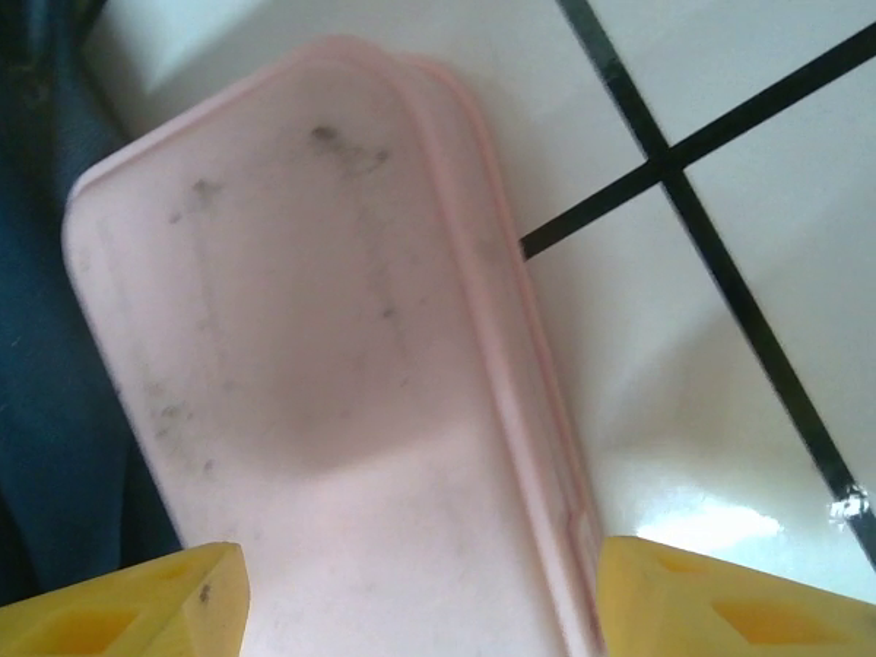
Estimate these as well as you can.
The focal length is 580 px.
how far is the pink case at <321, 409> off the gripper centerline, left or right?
1.7 cm to the left
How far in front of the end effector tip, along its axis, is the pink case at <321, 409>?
around 1.8 cm
